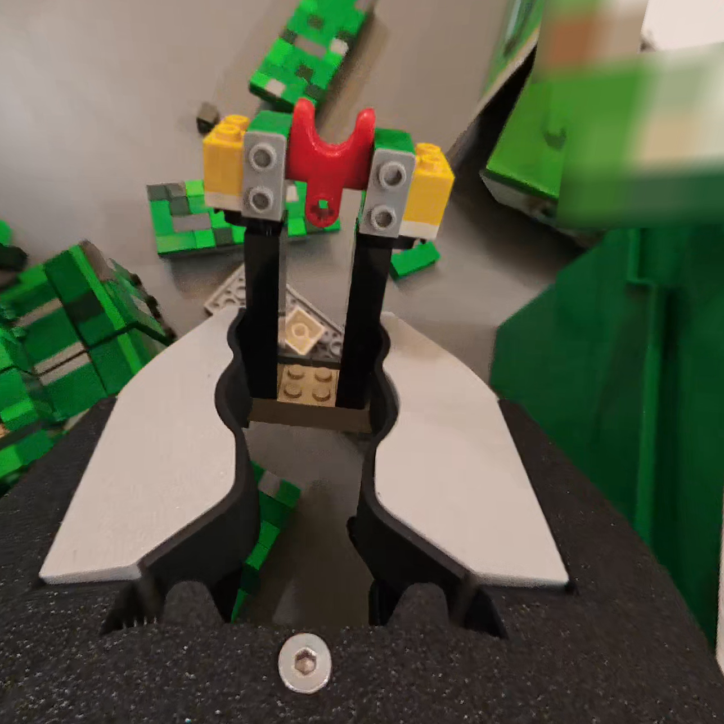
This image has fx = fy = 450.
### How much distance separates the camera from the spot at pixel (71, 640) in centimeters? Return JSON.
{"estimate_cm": 5.1}

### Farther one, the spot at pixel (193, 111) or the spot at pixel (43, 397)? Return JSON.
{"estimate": "spot at pixel (193, 111)"}

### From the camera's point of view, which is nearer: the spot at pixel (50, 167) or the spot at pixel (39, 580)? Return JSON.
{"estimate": "spot at pixel (39, 580)"}

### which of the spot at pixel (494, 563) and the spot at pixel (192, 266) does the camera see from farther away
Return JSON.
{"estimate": "spot at pixel (192, 266)"}

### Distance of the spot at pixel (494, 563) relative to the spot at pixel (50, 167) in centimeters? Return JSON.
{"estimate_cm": 23.3}

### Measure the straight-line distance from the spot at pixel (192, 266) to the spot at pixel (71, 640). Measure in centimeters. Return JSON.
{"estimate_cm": 16.9}

